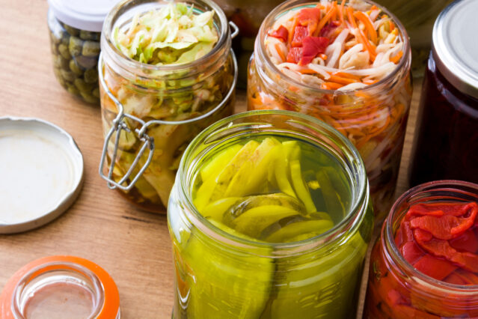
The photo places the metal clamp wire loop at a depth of 21.6 inches.
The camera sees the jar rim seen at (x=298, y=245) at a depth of 17.6 inches.
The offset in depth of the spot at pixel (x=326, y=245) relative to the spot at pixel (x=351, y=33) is -3.6 inches.
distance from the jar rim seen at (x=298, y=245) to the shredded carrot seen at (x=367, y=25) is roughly 5.9 inches
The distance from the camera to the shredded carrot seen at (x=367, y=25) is 21.6 inches.
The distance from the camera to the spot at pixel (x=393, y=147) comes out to 21.8 inches.
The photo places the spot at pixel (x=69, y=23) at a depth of 24.1 inches.
